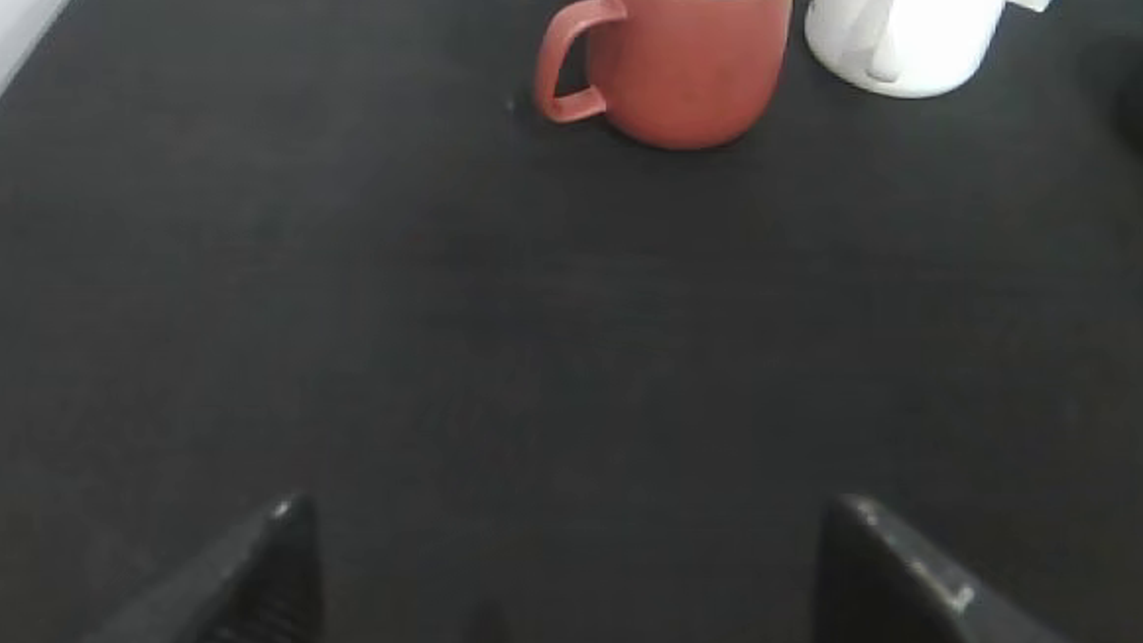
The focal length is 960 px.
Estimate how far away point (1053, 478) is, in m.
0.337
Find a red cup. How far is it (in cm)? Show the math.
Pixel: (685, 20)
Edges: (590, 0), (783, 47)
Span in the image = sqrt((783 - 590)^2 + (47 - 0)^2) = 199 px
Actual span: about 8.7 cm
Depth = focal length * actual span / span in the image = 960 * 8.7 / 199 = 42.0 cm
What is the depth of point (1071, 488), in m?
0.334
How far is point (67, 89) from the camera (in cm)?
44.7
